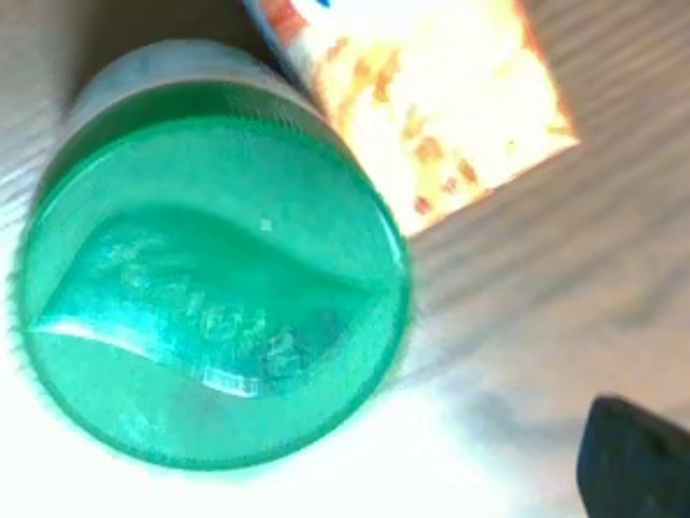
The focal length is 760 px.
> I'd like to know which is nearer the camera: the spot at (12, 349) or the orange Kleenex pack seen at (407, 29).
The orange Kleenex pack seen at (407, 29).
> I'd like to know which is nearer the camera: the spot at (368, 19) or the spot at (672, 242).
The spot at (368, 19).
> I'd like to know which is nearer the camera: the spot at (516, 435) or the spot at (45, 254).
The spot at (45, 254).
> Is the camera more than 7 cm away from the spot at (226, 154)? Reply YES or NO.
YES.
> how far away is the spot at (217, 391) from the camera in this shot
12.1 cm.
